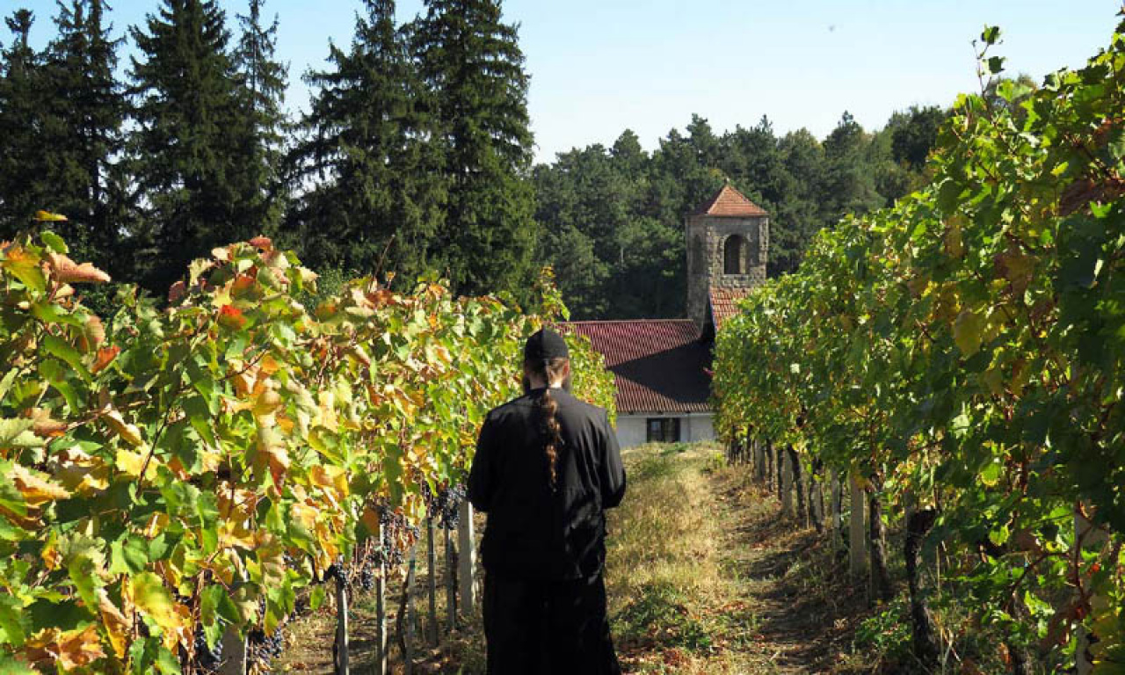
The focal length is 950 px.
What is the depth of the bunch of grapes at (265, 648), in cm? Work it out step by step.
Endpoints: (261, 630), (261, 674)
Real span: about 20.4 cm
Span in pixels = 674 - 630 = 44 px
Distance = focal length * real span / span in pixels = 950 * 20.4 / 44 = 440.5 cm
